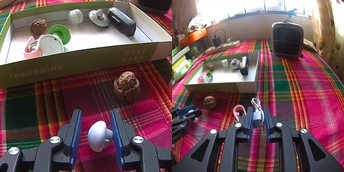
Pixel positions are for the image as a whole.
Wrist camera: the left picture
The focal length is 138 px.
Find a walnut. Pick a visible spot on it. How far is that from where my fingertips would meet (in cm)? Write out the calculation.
Where the fingertips would meet: at (95, 114), depth ≈ 13.1 cm
Walnut: at (126, 86), depth ≈ 12.7 cm
Ahead = object depth − fingertip depth = 12.7 − 13.1 = -0.4 cm
Right of the fingertips ≈ 2.9 cm
Down from the fingertips ≈ -2.7 cm
Straight-line distance = √(ahead² + right² + down²) = √((-0.4)² + 2.9² + (-2.7)²) = 4.0 cm
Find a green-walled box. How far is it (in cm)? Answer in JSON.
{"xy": [73, 65], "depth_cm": 14.7}
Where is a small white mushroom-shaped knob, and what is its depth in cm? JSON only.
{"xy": [99, 139], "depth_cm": 9.4}
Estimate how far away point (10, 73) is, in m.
0.124
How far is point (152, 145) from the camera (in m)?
0.070
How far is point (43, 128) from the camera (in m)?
0.118
